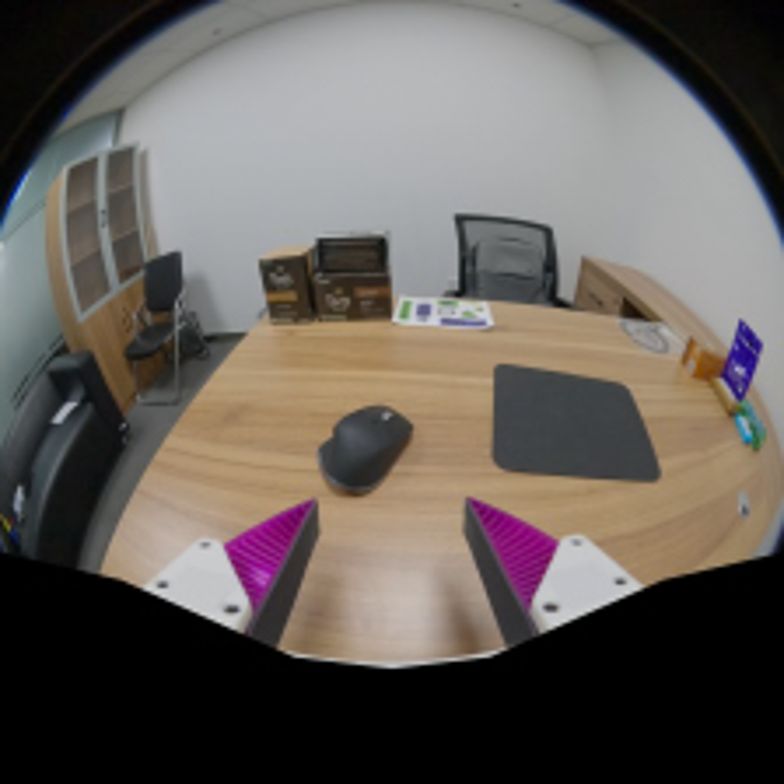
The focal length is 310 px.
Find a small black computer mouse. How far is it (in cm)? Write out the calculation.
Position in the image: (362, 446)
Edge pixels: (334, 427), (390, 464)
Span in the image = sqrt((390 - 334)**2 + (464 - 427)**2) = 67 px
Actual span ~ 6.7 cm
Depth = focal length * actual span / span in the image = 310 * 6.7 / 67 = 31.0 cm
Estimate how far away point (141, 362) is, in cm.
158.8
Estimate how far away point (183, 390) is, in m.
1.65
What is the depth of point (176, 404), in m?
1.55
